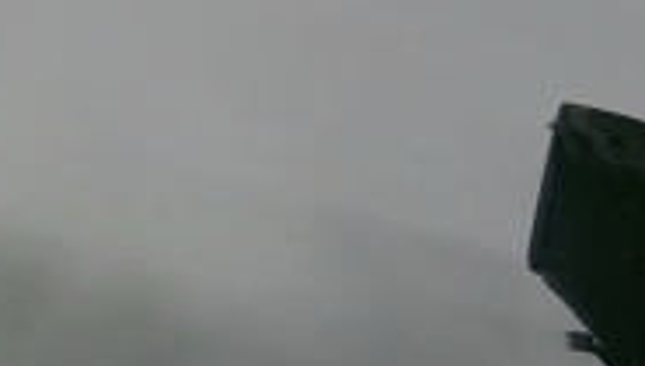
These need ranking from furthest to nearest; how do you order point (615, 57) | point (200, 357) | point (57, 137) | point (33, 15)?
point (615, 57) → point (33, 15) → point (57, 137) → point (200, 357)

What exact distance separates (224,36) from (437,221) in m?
0.069

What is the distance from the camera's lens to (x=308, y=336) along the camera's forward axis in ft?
0.469

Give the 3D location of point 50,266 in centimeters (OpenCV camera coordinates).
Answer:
(-5.1, 1.6, 13.9)

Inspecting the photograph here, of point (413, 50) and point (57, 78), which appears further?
point (413, 50)

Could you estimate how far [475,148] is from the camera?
0.597 ft

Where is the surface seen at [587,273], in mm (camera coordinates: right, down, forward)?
(29, 10, 96)

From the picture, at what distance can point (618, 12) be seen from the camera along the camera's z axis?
0.227 m

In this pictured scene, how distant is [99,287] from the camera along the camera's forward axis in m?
0.139

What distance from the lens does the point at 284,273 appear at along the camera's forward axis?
150 mm

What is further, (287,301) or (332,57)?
(332,57)

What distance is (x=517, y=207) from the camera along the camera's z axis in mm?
173

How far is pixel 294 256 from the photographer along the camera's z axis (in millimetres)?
153

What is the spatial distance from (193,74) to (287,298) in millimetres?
62

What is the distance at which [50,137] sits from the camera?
0.158 metres

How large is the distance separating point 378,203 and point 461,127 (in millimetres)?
33

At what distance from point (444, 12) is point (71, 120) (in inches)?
4.18

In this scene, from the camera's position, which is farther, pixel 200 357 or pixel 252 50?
pixel 252 50

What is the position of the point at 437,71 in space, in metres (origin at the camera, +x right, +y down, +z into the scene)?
(0.027, -0.028, 0.196)

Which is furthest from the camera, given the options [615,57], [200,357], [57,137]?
[615,57]

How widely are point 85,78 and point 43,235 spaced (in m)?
0.045

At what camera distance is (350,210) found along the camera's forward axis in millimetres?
163

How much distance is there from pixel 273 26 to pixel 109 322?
9.3 cm
